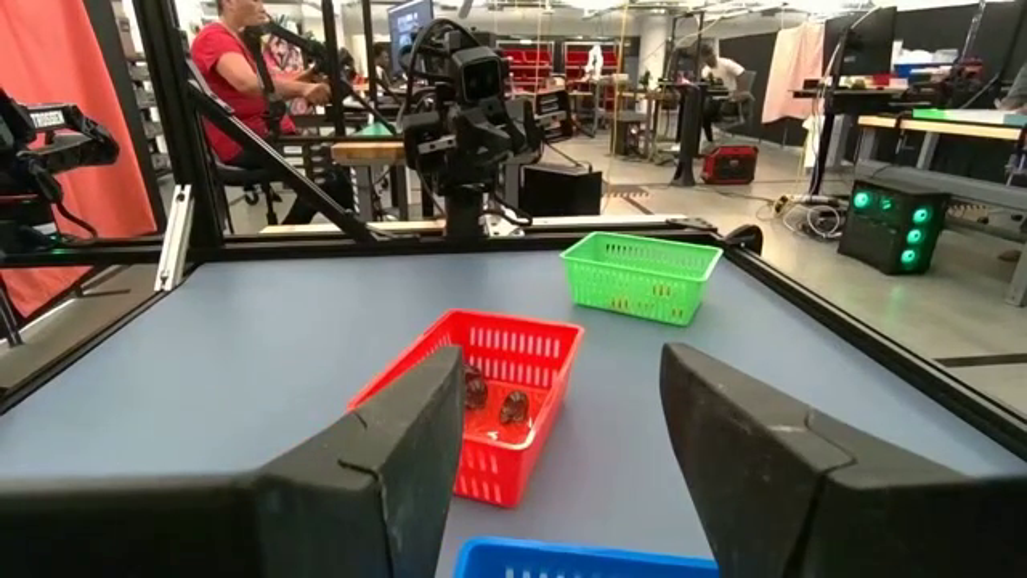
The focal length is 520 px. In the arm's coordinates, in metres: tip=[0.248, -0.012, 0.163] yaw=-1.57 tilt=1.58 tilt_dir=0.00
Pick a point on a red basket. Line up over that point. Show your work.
Red basket: pixel (522, 350)
Going straight down, the gripper lands: below the picture
Gap right in the picture ≈ 0.002 m
Gap up in the picture ≈ 0.278 m
Picture right, in the arm's axes = (cos(yaw), sin(yaw)) = (cos(-1.57), sin(-1.57)) = (0.001, -1.000)
Picture up, in the arm's axes = (-sin(yaw), cos(yaw)) = (1.000, 0.001)
Move = gap right × picture right + gap up × picture up = 0.002 × (0.001, -1.000) + 0.278 × (1.000, 0.001) = (0.278, -0.002) m
New position = tip + move = (0.248, -0.012) + (0.278, -0.002) = (0.526, -0.014) m
Length of the move = √(0.278² + (-0.002)²) = 0.278 m
Lined up before moving (within 0.02 m)? 0.278 ≥ 0.02, so no
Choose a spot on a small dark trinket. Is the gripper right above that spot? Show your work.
Small dark trinket: pixel (515, 407)
Going straight down, the gripper lands: below the picture
Gap right in the picture ≈ -0.003 m
Gap up in the picture ≈ 0.235 m
Picture right, in the arm's axes = (cos(yaw), sin(yaw)) = (cos(-1.57), sin(-1.57)) = (0.001, -1.000)
Picture up, in the arm's axes = (-sin(yaw), cos(yaw)) = (1.000, 0.001)
Move = gap right × picture right + gap up × picture up = -0.003 × (0.001, -1.000) + 0.235 × (1.000, 0.001) = (0.235, 0.003) m
New position = tip + move = (0.248, -0.012) + (0.235, 0.003) = (0.483, -0.009) m
Length of the move = √(0.235² + 0.003²) = 0.235 m
Lined up (within 0.02 m)? 0.235 ≥ 0.02, so no
